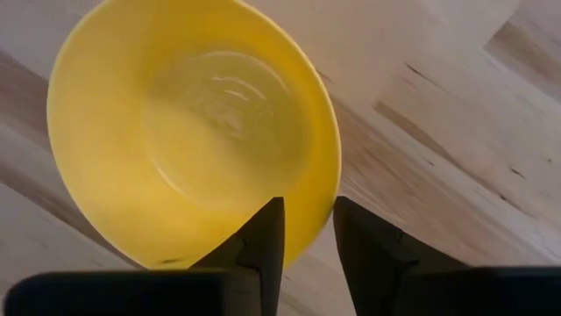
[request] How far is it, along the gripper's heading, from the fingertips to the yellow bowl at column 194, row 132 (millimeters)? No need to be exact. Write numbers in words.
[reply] forty-eight millimetres
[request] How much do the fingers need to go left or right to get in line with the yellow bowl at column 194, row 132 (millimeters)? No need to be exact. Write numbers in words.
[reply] left: sixty millimetres
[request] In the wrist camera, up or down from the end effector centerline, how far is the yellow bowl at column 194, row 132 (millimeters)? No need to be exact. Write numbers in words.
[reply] up: sixteen millimetres
